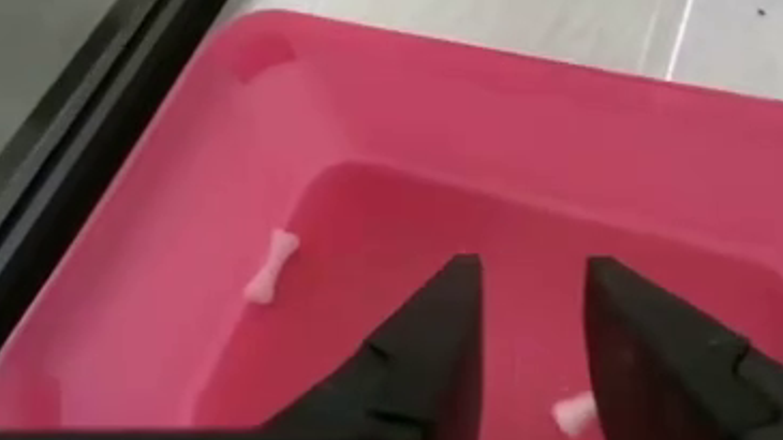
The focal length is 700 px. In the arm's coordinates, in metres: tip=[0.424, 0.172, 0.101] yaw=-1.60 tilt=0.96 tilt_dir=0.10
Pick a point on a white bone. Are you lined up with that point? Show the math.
White bone: at (258, 290)
Spot straight below the gripper: (574, 434)
Gap right in the image ≈ -0.096 m
Gap up in the image ≈ 0.046 m
Image right, in the arm's axes = (cos(yaw), sin(yaw)) = (cos(-1.60), sin(-1.60)) = (-0.029, -1.000)
Image up, in the arm's axes = (-sin(yaw), cos(yaw)) = (1.000, -0.029)
Move = gap right × image right + gap up × image up = -0.096 × (-0.029, -1.000) + 0.046 × (1.000, -0.029) = (0.049, 0.095) m
Goal = tip + move = (0.424, 0.172) + (0.049, 0.095) = (0.473, 0.267) m
Distance to move = √(0.049² + 0.095²) = 0.107 m
Lined up (within 0.02 m)? 0.107 ≥ 0.02, so no
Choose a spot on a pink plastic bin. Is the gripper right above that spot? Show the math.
Pink plastic bin: at (419, 149)
Spot straight below the gripper: (574, 434)
Gap right in the image ≈ -0.043 m
Gap up in the image ≈ 0.086 m
Image right, in the arm's axes = (cos(yaw), sin(yaw)) = (cos(-1.60), sin(-1.60)) = (-0.029, -1.000)
Image up, in the arm's axes = (-sin(yaw), cos(yaw)) = (1.000, -0.029)
Move = gap right × image right + gap up × image up = -0.043 × (-0.029, -1.000) + 0.086 × (1.000, -0.029) = (0.087, 0.041) m
Goal = tip + move = (0.424, 0.172) + (0.087, 0.041) = (0.511, 0.213) m
Distance to move = √(0.087² + 0.041²) = 0.096 m
Lined up (within 0.02 m)? 0.096 ≥ 0.02, so no
